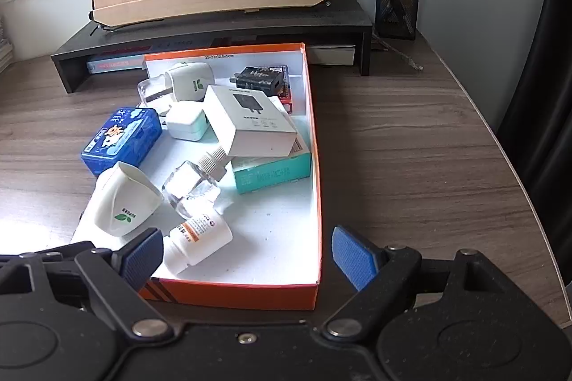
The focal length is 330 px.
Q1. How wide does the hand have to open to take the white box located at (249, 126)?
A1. 75 mm, roughly.

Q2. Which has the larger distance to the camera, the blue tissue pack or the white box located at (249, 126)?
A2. My answer is the blue tissue pack.

